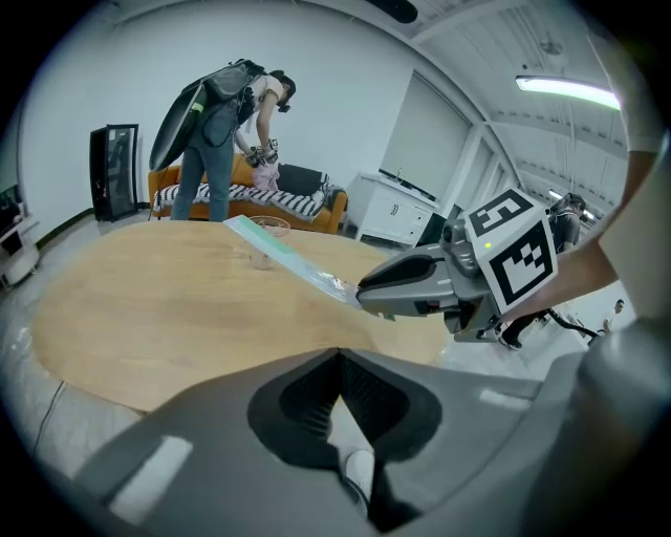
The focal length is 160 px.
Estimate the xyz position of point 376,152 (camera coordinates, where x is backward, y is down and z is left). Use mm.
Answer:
(-1647, -1436, -473)

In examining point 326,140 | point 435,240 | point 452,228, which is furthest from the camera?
point 435,240

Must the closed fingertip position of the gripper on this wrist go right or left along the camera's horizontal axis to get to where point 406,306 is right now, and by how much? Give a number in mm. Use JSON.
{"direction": "right", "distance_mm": 58}

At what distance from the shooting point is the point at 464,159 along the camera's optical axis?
1.934 metres

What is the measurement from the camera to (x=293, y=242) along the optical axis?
1.428 feet

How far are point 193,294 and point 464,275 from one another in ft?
1.147

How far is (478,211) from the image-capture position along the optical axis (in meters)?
0.115

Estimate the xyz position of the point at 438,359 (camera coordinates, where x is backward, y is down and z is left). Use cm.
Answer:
(-23.6, 16.2, -18.2)

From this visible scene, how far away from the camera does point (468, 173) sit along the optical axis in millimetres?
2210

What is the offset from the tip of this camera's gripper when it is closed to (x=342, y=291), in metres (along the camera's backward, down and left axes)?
(-0.079, -0.028, 0.003)

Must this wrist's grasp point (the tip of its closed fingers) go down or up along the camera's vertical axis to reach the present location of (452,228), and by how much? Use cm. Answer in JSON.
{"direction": "up", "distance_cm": 9.3}

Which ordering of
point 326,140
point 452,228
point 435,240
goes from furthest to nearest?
point 435,240 > point 326,140 > point 452,228

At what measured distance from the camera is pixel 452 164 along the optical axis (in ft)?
6.722

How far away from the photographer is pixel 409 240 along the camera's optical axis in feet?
6.514

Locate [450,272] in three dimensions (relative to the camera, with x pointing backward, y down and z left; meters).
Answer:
(-0.125, 0.002, -0.101)

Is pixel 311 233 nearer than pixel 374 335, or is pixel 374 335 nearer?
pixel 374 335

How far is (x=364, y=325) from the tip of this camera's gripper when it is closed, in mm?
161

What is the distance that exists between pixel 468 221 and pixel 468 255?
1.35 inches

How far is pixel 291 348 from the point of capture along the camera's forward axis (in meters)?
0.191

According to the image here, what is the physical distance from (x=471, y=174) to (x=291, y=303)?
3808 millimetres

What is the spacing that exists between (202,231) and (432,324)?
0.625 m

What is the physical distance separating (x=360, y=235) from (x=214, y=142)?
1.509 meters

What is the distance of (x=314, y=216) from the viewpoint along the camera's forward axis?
4.066 feet

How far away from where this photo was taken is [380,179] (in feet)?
4.620

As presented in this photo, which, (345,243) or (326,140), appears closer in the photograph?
(345,243)

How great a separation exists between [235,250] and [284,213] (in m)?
0.955

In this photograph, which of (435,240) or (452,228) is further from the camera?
(435,240)
